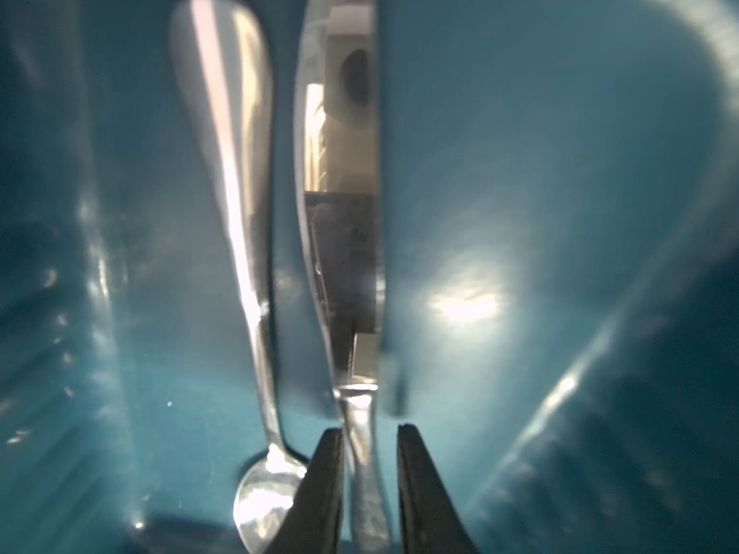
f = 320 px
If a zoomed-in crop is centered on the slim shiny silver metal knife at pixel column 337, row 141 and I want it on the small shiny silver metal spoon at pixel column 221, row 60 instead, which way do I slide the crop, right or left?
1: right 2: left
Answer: 2
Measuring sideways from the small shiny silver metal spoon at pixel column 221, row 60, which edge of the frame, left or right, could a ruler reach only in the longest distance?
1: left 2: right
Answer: 2
